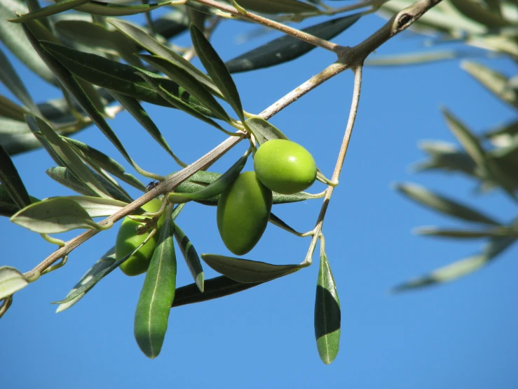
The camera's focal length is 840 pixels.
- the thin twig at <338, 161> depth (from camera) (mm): 262
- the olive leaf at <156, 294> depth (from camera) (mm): 238
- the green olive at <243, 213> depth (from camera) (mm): 235
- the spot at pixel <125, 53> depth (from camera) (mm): 321
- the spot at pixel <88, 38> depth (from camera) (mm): 321
